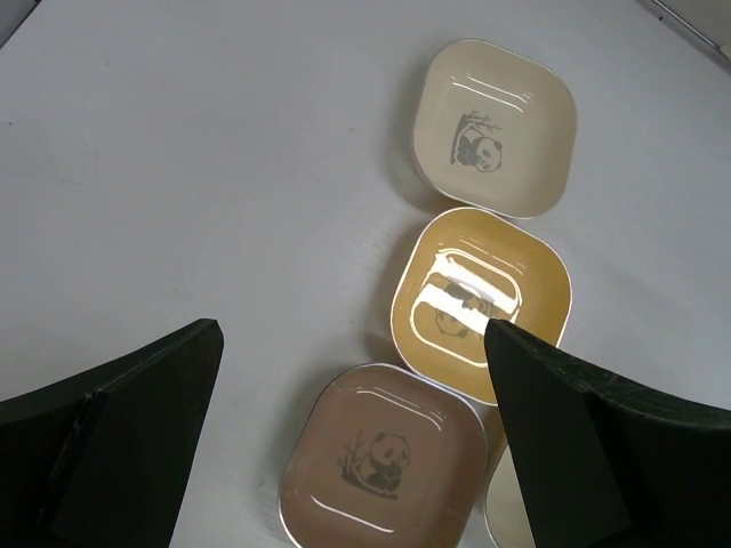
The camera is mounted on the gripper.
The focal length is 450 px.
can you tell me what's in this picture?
a few rounded-square dishes in cream, yellow and brown, some with panda prints, sit on a pale surface with black gripper fingers reaching in from the bottom corners.
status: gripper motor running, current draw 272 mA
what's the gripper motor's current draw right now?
272 mA
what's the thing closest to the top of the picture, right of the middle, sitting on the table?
it's a cream-colored dish with a panda drawing on it.
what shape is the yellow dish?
it's a square with rounded corners.
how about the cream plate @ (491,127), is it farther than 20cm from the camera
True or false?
true
